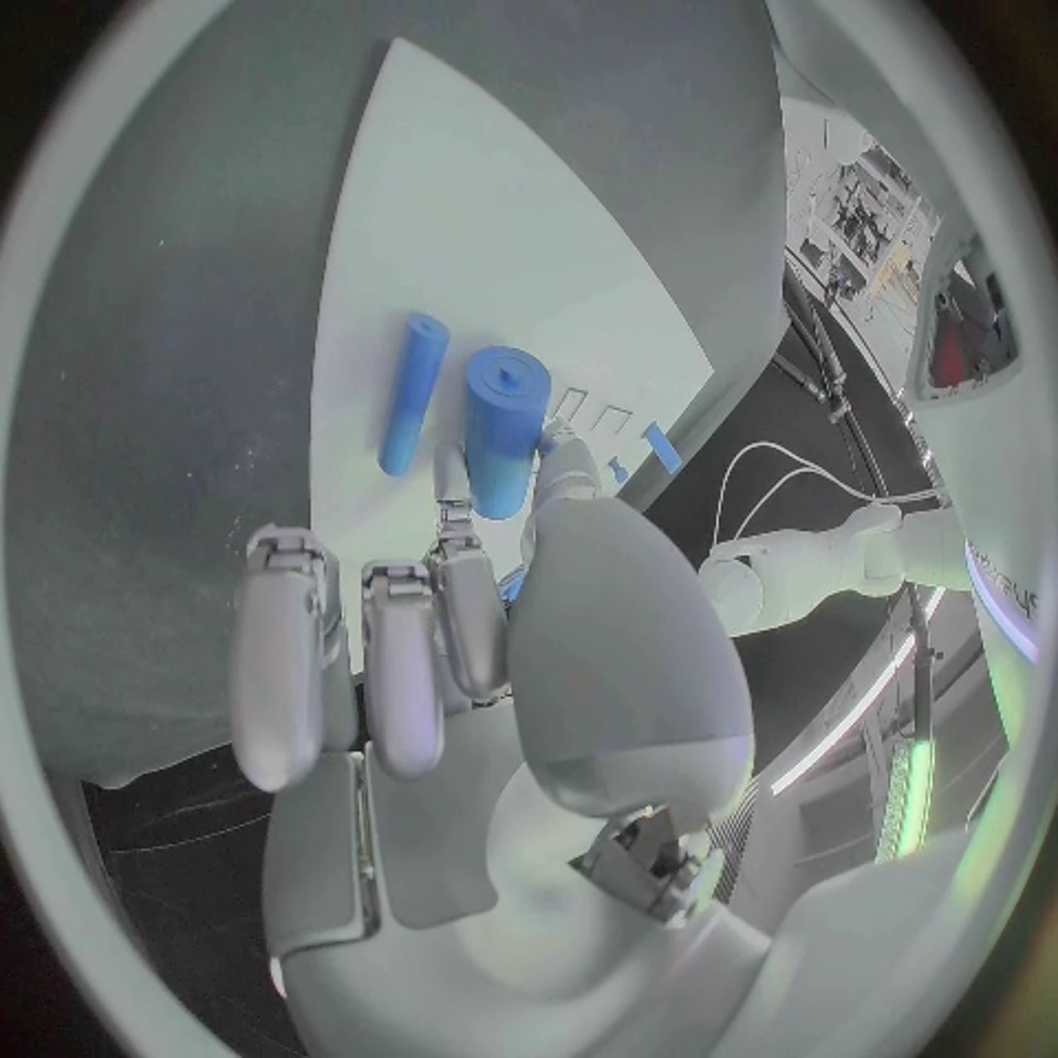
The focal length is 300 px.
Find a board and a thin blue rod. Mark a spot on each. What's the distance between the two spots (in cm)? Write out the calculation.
Board: at (552, 221), depth ≈ 8.4 cm
Thin blue rod: at (411, 395), depth ≈ 9.0 cm
Gap across the image ≈ 7.0 cm
Depth gap = 9.0 − 8.4 = 0.6 cm
Distance = √(gap across the image² + depth gap²) = √(7.0² + 0.6²) = 7.0 cm
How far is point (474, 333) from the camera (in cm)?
10.4
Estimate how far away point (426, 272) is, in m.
0.076
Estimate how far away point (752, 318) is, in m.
0.264
